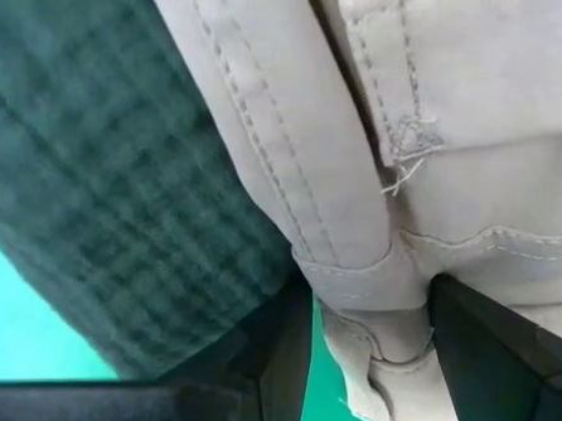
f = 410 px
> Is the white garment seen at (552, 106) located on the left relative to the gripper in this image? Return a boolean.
false
